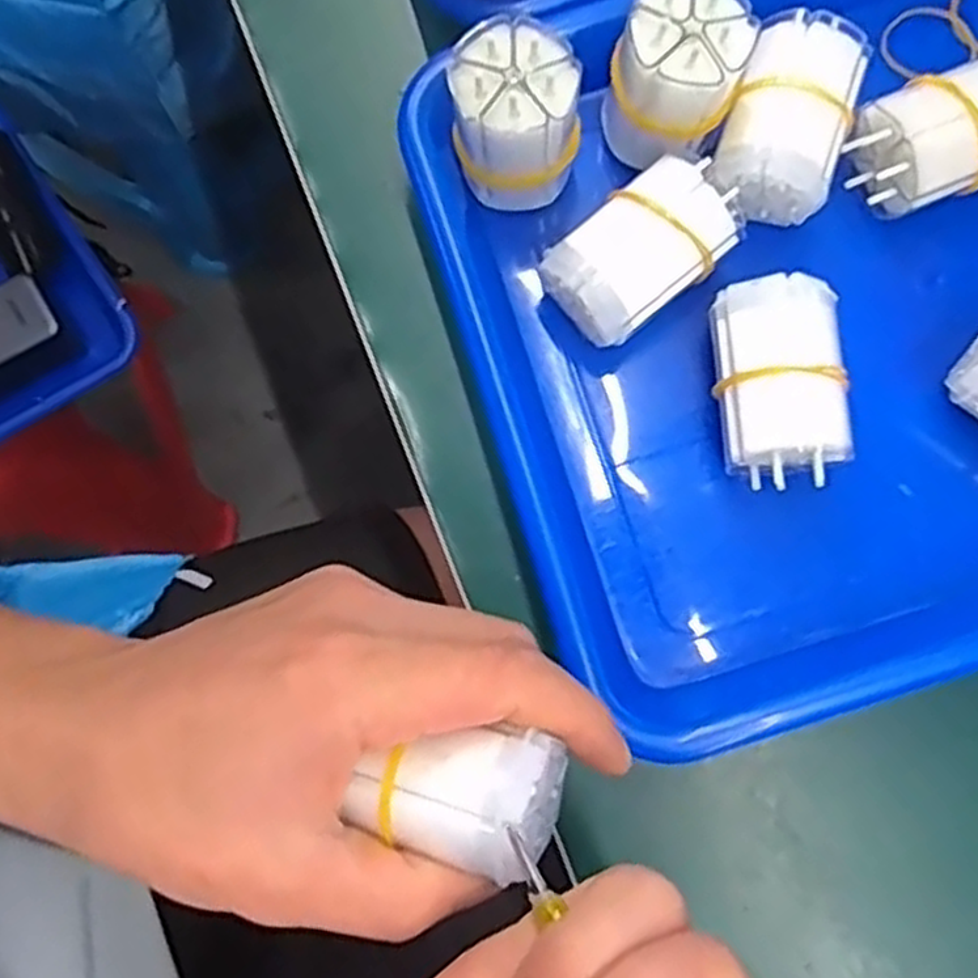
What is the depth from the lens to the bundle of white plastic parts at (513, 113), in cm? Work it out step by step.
Edge pixels: (513, 15), (513, 212)
Real size across the line of sight ≈ 6.5 cm
Size in the image = 212 - 15 = 197 px
Focal length ≈ 920 px
Depth = focal length · real size / size in the image = 920 · 6.5 / 197 = 30.4 cm
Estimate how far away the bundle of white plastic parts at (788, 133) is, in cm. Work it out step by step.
Edge pixels: (822, 14), (754, 223)
Real size across the line of sight ≈ 7.4 cm
Size in the image = √((822 - 754)² + (223 - 14)²) = 220 px
Depth = focal length · real size / size in the image = 920 · 7.4 / 220 = 30.9 cm
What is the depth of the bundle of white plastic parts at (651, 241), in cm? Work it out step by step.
Edge pixels: (563, 313), (716, 189)
Real size across the line of sight ≈ 6.5 cm
Size in the image = √((716 - 563)² + (313 - 189)²) = 197 px
Depth = focal length · real size / size in the image = 920 · 6.5 / 197 = 30.4 cm
